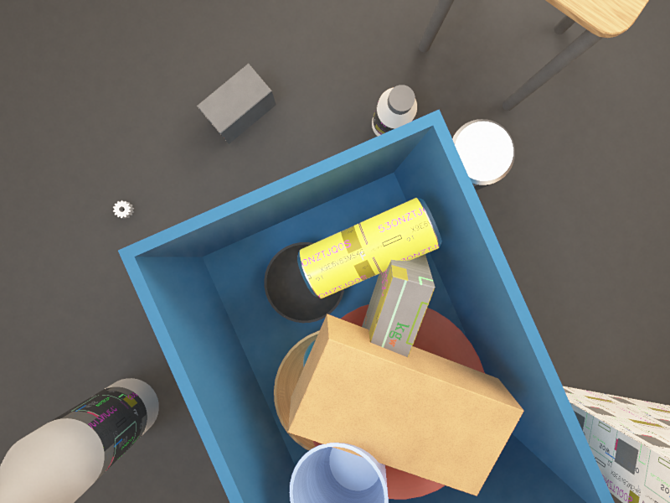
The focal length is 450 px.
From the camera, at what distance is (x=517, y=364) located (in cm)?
45.0

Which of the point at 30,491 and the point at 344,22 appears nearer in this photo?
the point at 30,491

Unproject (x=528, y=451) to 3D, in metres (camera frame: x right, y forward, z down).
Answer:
(0.232, 0.546, 0.240)

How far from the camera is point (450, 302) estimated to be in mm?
609

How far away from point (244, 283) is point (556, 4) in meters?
0.46

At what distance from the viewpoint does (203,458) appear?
1.969 feet

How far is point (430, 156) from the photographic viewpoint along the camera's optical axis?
0.43 meters

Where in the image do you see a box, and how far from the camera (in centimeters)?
(403, 407), 40.0 centimeters

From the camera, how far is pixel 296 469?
0.41m

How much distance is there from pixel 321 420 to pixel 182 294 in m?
0.19

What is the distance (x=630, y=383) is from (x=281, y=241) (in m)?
0.51

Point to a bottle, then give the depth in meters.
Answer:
[394,109], 0.517 meters

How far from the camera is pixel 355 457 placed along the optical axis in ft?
1.57

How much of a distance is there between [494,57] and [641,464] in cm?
50.5

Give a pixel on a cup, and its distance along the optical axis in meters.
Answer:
(338,477), 0.481 meters

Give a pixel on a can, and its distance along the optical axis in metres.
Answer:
(368,248), 0.420 metres

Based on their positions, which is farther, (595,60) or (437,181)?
(595,60)

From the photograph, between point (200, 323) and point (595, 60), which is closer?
point (200, 323)

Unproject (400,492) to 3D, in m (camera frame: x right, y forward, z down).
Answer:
(0.071, 0.493, 0.262)

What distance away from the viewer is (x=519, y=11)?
620 millimetres

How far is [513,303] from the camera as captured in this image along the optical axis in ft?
1.29
